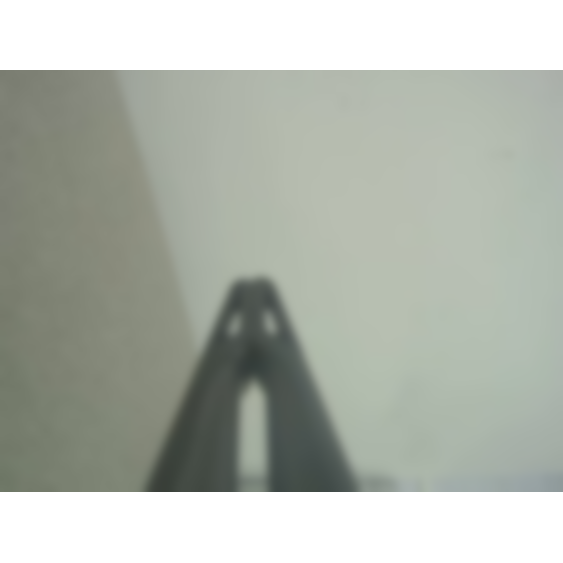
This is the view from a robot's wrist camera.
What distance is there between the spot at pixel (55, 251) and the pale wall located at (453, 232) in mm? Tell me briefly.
Just about 635mm.
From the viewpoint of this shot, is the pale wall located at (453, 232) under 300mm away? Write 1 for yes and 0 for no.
0
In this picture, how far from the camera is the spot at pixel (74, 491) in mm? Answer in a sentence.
The camera is 218mm from the spot at pixel (74, 491).
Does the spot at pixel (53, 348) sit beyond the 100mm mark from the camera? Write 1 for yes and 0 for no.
1
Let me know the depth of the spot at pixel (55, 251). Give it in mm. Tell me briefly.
207mm.
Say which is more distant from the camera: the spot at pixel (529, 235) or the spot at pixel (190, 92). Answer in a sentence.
The spot at pixel (529, 235) is more distant.
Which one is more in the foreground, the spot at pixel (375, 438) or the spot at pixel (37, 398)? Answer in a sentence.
The spot at pixel (37, 398) is closest.
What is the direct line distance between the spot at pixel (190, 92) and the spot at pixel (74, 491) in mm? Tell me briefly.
approx 493mm
